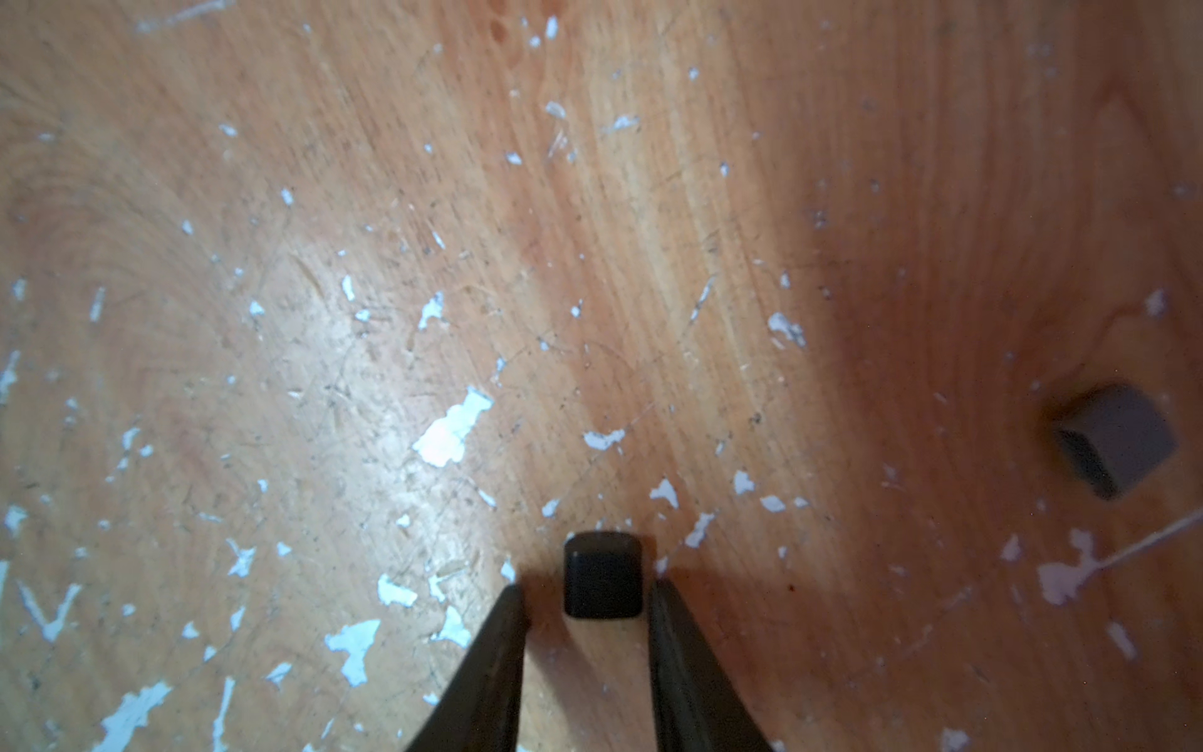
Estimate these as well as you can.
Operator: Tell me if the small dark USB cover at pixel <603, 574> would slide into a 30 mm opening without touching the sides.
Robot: yes
